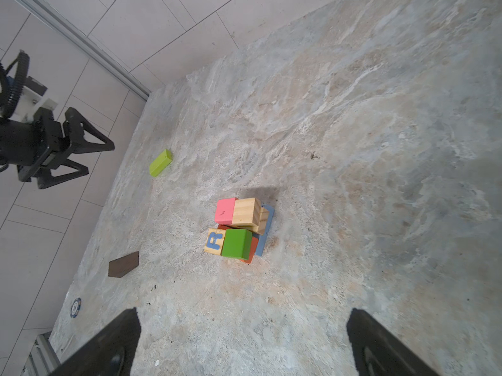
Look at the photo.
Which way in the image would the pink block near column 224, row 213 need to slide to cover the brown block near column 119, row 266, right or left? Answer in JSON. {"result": "left"}
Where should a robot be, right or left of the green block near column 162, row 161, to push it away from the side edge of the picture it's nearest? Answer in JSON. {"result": "left"}
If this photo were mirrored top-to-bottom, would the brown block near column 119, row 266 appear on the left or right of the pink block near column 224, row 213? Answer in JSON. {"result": "left"}
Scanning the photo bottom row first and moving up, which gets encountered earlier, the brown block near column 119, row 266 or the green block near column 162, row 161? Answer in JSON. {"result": "the brown block"}
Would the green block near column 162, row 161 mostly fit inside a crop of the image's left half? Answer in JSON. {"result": "yes"}
